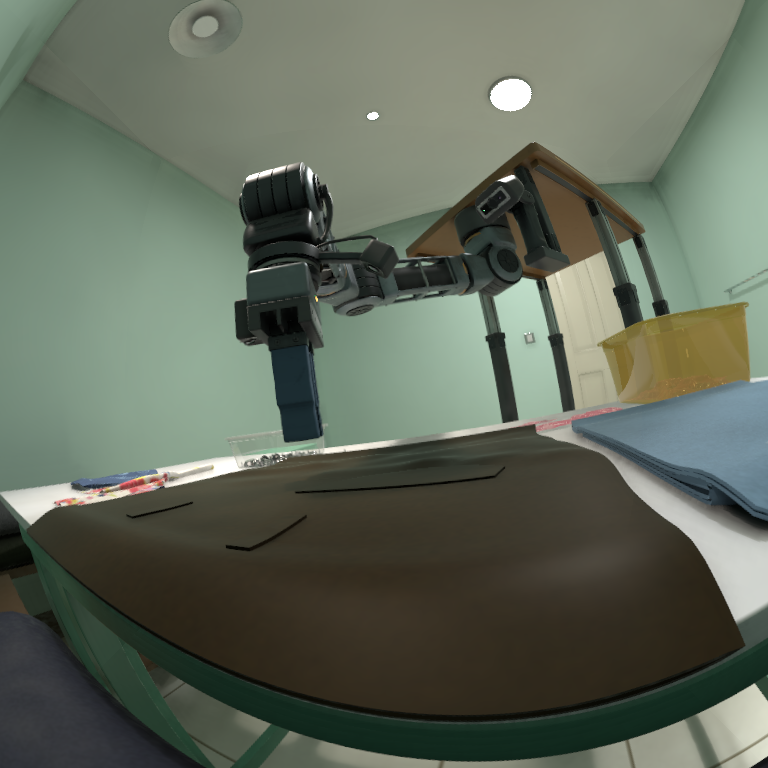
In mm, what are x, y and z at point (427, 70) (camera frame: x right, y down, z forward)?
(247, -1778, 1256)

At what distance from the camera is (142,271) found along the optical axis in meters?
1.39

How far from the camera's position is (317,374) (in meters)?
3.17

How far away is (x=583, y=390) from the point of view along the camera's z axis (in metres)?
2.42

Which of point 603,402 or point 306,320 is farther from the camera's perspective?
point 603,402

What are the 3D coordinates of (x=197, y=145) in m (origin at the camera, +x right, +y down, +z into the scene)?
(-1.196, -1.530, 1.483)

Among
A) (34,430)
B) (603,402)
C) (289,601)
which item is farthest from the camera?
(603,402)

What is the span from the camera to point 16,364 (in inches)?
27.61

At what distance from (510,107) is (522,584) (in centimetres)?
242.8

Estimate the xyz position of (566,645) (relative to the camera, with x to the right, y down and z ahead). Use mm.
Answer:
(35, 50, 42)

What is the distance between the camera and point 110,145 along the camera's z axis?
105.3cm

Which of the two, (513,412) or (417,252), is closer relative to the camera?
(417,252)

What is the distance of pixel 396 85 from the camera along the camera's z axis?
53.71 inches

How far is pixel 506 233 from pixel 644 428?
2.308 ft

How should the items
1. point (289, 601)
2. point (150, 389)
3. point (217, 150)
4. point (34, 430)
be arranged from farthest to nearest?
point (217, 150) → point (150, 389) → point (34, 430) → point (289, 601)

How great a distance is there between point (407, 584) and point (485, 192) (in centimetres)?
63.7

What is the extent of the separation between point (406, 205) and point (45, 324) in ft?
9.34

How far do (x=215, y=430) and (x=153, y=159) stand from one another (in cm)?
182.2

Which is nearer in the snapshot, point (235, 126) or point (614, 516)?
point (614, 516)

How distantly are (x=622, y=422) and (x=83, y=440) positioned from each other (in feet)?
5.53

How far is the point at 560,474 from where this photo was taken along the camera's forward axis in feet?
0.47

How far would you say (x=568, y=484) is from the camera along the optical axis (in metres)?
0.13

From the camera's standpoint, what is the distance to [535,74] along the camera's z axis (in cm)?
121.8
